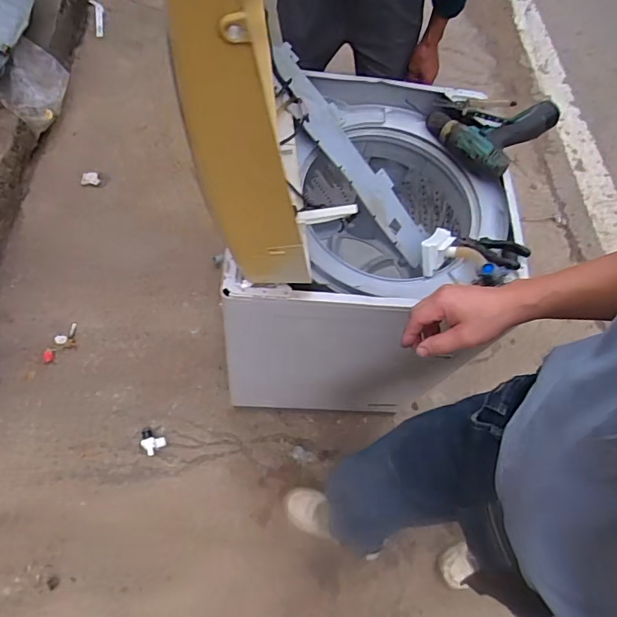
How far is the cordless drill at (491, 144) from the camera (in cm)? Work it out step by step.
Opposite edges: (426, 120), (559, 120)
Physical size ~ 25.4 cm
Size in the image = 559 - 426 = 133 px
Focal length ~ 480 px
Distance from the camera = focal length * physical size / size in the image = 480 * 25.4 / 133 = 91.7 cm
